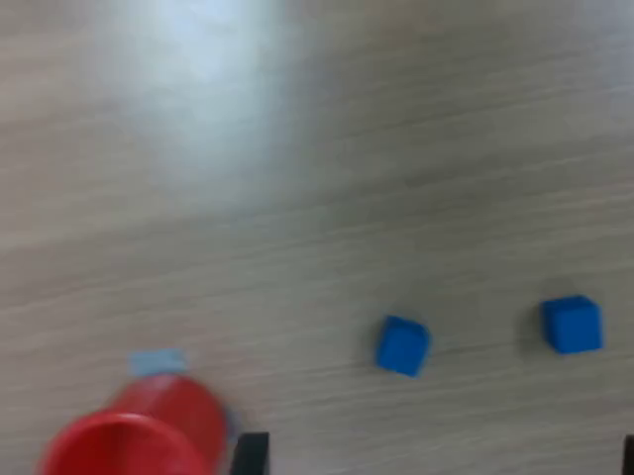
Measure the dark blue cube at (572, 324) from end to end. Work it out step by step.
True size: about 3.3 cm
Edge pixels: (570, 297), (574, 352)
Size in pixels = sqrt((574 - 570)^2 + (352 - 297)^2) = 55 px
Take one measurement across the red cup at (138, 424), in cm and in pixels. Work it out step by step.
True size: about 9.5 cm
Edge pixels: (71, 424), (226, 424)
Size in pixels = 226 - 71 = 155 px
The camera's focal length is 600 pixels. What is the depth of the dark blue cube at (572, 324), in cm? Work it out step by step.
Distance from the camera = focal length * true size / size in pixels = 600 * 3.3 / 55 = 36.0 cm
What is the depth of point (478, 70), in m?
0.35
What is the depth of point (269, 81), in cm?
35.8
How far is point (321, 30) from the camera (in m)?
0.35
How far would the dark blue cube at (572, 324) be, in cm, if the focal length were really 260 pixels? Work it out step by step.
Distance from the camera = focal length * true size / size in pixels = 260 * 3.3 / 55 = 15.6 cm
